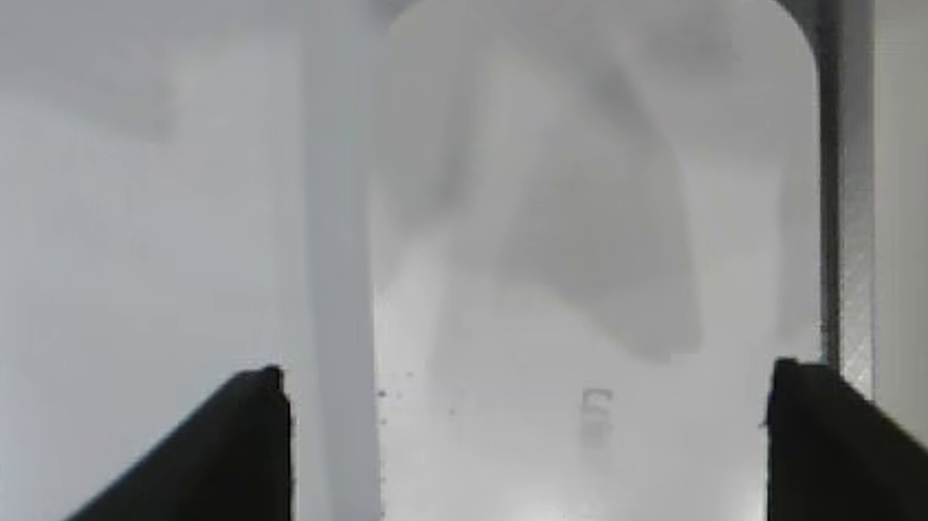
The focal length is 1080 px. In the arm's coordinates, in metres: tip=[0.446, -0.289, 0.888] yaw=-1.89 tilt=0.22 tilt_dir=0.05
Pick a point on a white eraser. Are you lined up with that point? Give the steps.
White eraser: at (594, 359)
Going straight down, the gripper lands at: (535, 355)
Offset right in the image ≈ 0.008 m
Offset up in the image ≈ -0.001 m
Image right, in the arm's axes = (cos(yaw), sin(yaw)) = (cos(-1.89), sin(-1.89)) = (-0.314, -0.949)
Image up, in the arm's axes = (-sin(yaw), cos(yaw)) = (0.949, -0.314)
Move = offset right × image right + offset up × image up = 0.008 × (-0.314, -0.949) + (-0.001) × (0.949, -0.314) = (-0.003, -0.007) m
Target = tip + move = (0.446, -0.289) + (-0.003, -0.007) = (0.443, -0.296) m
Length of the move = √((-0.003)² + (-0.007)²) = 0.008 m
Lined up (within 0.02 m)? 0.008 < 0.02, so yes
